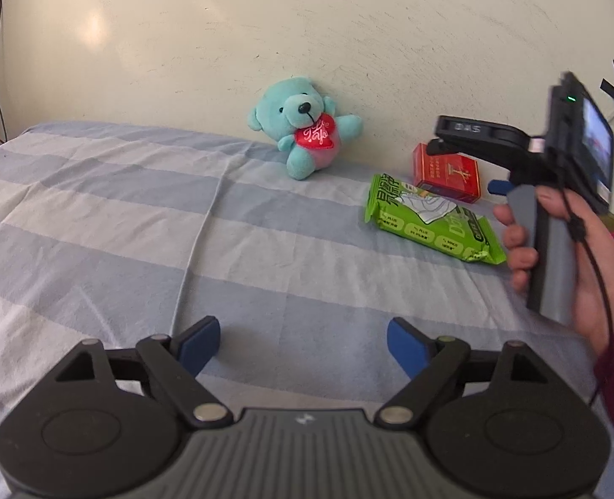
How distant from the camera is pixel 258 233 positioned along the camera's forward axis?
21.9 cm

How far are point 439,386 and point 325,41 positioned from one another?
0.335 meters

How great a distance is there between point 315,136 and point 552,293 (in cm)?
24.4

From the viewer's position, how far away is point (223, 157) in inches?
12.00

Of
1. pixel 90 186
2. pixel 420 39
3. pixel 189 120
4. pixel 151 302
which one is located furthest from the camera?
pixel 189 120

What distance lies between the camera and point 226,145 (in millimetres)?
331

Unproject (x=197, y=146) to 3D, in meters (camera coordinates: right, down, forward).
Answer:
(-0.119, -0.112, 0.315)

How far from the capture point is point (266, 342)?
6.08 inches

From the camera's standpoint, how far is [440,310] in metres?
0.194

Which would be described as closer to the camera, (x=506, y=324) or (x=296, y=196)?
(x=506, y=324)

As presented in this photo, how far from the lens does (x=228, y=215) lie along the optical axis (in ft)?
0.751

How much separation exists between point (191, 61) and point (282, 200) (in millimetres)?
214

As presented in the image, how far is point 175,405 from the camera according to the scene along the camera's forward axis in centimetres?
6.2

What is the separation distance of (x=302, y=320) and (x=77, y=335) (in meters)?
0.124

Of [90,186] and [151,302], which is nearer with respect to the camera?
[151,302]

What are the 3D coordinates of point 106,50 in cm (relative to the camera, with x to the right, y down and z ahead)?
(-25.3, -25.3, 27.8)

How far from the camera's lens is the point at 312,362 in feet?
0.492

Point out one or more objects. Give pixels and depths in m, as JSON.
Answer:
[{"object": "green wipes pack", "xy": [430, 219], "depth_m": 0.238}, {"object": "striped sheet", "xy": [99, 229], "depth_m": 0.189}, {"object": "teal teddy bear", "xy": [304, 124], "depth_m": 0.281}]
